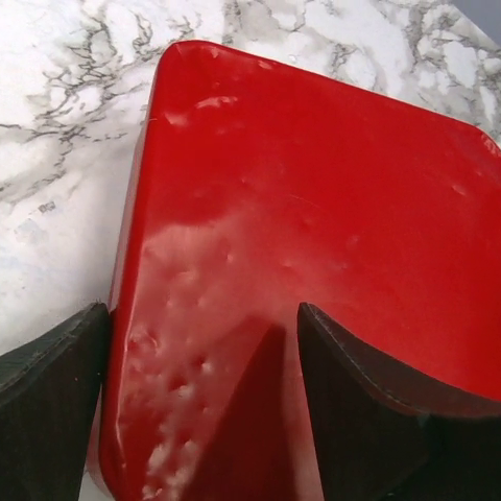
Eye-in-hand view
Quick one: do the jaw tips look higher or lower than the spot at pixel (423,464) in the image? higher
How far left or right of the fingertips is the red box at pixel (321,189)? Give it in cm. 4.6 to the right
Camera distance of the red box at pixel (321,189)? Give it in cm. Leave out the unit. 17.8
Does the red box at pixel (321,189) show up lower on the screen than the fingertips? no
